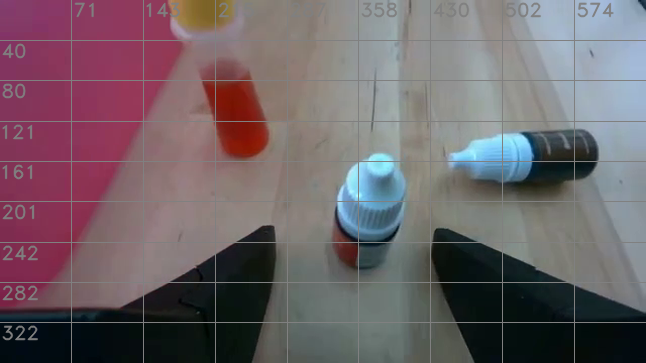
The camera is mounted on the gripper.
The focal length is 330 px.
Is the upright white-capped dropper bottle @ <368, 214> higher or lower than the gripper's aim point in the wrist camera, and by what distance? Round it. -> up by 2 cm
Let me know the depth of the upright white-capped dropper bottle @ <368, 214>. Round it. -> 8 cm
